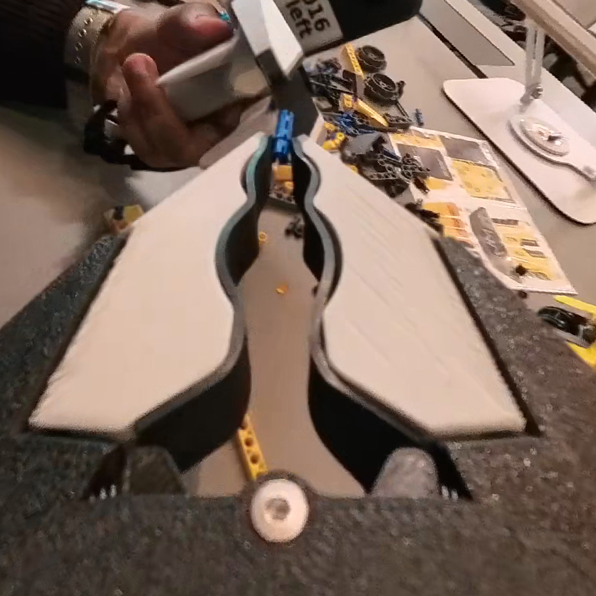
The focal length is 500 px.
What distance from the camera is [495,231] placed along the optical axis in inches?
17.44

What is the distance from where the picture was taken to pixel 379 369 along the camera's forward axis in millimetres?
75

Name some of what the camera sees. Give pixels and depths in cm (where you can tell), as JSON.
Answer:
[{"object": "small blue pin", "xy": [282, 135]}, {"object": "white stand", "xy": [548, 141], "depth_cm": 54.8}]

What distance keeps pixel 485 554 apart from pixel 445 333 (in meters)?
0.031

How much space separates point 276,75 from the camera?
0.498 feet

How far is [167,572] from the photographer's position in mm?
54

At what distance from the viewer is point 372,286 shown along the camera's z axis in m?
0.086

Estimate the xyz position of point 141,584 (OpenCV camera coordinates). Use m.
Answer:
(-0.015, 0.025, 0.053)

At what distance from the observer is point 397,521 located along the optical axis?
58mm

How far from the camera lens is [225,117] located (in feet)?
0.841

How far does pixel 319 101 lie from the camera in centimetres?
44.6

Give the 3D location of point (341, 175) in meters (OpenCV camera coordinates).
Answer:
(0.010, -0.029, 0.111)
